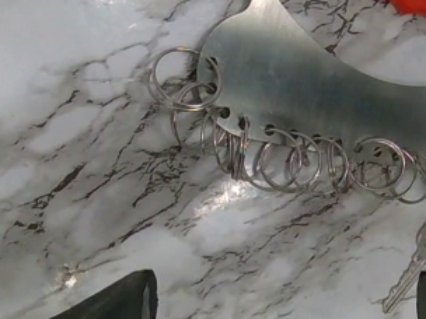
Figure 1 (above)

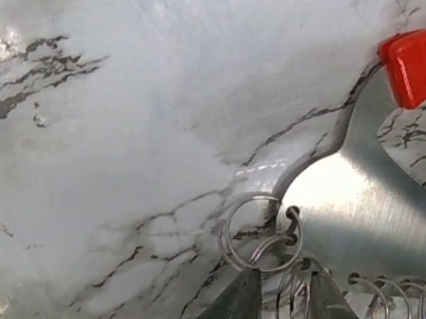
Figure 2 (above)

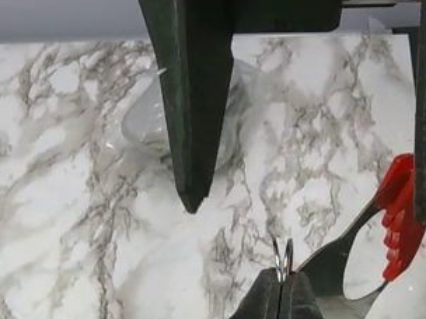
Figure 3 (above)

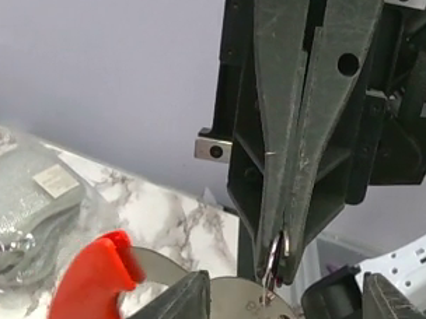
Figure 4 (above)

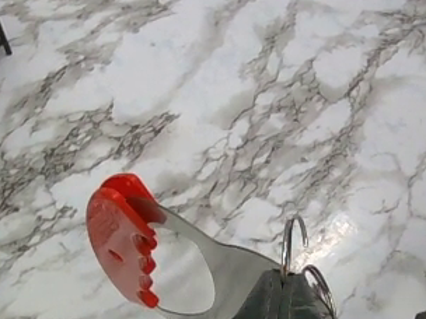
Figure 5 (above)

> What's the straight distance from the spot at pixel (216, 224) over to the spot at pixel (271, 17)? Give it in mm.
It comes to 241 mm.
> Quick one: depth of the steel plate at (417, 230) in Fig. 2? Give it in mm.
The steel plate at (417, 230) in Fig. 2 sits about 172 mm away.
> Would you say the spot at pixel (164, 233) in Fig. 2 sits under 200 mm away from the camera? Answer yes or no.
yes
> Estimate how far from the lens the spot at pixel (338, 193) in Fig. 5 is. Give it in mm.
I'd estimate 476 mm.
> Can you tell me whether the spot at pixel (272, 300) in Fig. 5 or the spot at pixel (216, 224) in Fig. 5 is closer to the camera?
The spot at pixel (272, 300) in Fig. 5 sits closer.
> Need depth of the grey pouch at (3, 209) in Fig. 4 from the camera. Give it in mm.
It's about 538 mm away.
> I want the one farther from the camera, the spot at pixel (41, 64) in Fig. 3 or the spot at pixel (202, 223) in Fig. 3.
The spot at pixel (41, 64) in Fig. 3 is the more distant one.
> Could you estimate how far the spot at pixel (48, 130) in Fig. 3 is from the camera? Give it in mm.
Estimated at 687 mm.
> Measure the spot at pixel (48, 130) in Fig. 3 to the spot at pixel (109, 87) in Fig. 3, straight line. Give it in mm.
About 91 mm apart.
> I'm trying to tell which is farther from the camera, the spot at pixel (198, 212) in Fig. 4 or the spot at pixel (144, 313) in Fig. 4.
The spot at pixel (198, 212) in Fig. 4, by depth.
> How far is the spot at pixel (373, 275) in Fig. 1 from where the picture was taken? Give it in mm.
It's roughly 235 mm from the lens.
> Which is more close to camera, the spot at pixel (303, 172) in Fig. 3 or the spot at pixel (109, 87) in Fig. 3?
the spot at pixel (303, 172) in Fig. 3
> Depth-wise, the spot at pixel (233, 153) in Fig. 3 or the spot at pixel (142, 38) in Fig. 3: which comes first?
I'd say the spot at pixel (233, 153) in Fig. 3.
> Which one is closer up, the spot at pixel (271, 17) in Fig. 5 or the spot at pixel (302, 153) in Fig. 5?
It looks like the spot at pixel (302, 153) in Fig. 5 is nearer.
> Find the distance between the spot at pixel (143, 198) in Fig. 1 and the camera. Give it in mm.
It's roughly 198 mm from the lens.
